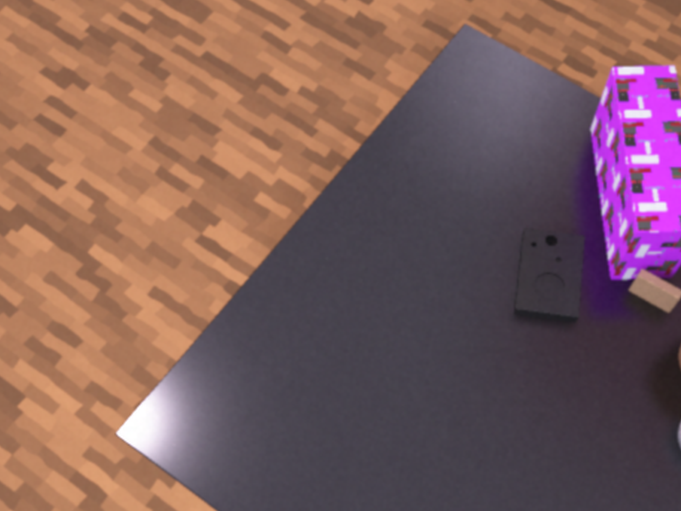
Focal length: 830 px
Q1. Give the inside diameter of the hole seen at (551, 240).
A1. 1.5 cm

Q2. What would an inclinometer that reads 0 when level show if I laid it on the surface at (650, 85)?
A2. 0°

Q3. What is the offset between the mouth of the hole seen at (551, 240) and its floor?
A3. 1.2 cm

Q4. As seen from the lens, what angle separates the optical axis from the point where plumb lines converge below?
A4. 27°

